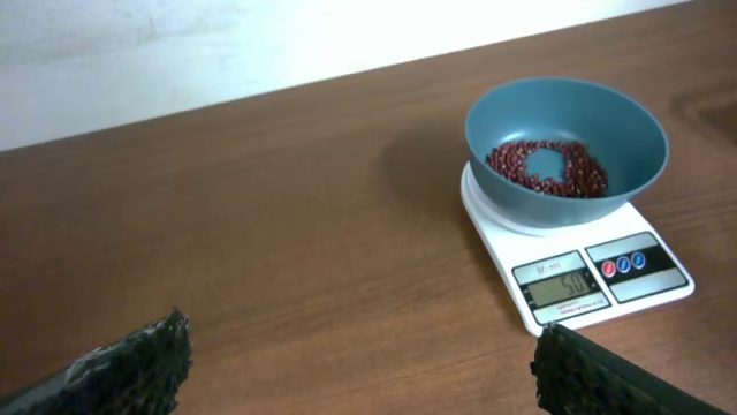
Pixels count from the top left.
Q: Tell me the distance from the viewpoint to the bowl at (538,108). Give it in centimeters.
A: 41 cm
Q: Is the scale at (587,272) less than 19 cm away from the gripper tips or not? True or false?
A: false
Q: Relative to my gripper, is the bowl on the left or the right?
A: right
